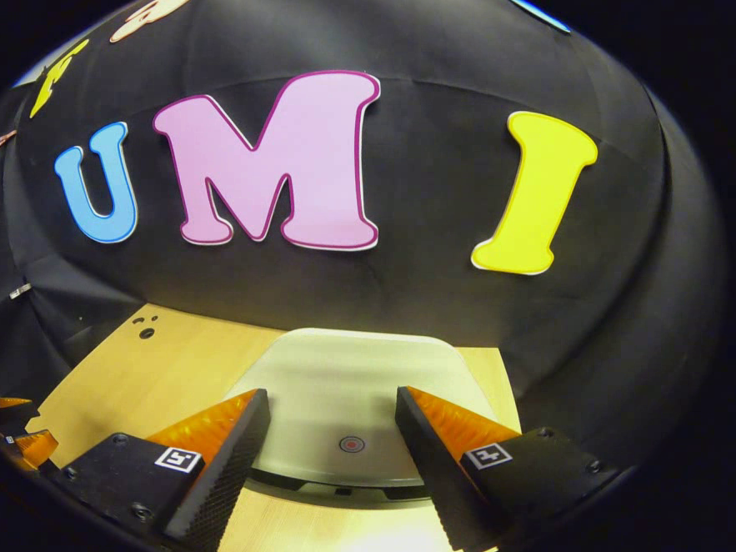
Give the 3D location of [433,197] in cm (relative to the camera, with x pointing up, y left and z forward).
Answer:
(12.5, -9.5, 36.0)

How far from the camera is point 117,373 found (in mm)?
439

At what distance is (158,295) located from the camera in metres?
0.624

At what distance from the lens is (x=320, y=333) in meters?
0.294

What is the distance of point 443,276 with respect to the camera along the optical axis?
459 millimetres

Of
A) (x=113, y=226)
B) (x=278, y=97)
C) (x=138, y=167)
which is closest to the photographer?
(x=278, y=97)

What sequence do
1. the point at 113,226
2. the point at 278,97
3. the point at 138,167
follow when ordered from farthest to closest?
the point at 113,226 → the point at 138,167 → the point at 278,97

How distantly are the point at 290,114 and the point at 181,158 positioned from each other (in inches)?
7.95

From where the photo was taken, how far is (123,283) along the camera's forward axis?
1.940 ft

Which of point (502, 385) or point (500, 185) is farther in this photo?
point (502, 385)

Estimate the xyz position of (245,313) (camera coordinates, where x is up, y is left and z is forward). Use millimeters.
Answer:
(-108, 310, 634)

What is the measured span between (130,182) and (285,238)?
1.165 ft

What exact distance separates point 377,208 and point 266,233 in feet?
0.615

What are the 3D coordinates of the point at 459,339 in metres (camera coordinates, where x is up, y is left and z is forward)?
(-0.168, -0.222, 0.603)

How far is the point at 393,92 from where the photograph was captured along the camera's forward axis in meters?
0.262

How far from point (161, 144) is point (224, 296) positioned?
422mm

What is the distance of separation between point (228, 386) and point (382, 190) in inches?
21.56

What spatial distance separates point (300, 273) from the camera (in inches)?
19.11

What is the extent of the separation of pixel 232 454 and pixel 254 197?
0.389 m

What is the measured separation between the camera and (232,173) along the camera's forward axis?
1.123ft

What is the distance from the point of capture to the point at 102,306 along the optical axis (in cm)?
60.9

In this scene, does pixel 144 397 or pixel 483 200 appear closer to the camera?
pixel 483 200

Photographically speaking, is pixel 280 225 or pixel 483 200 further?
pixel 280 225
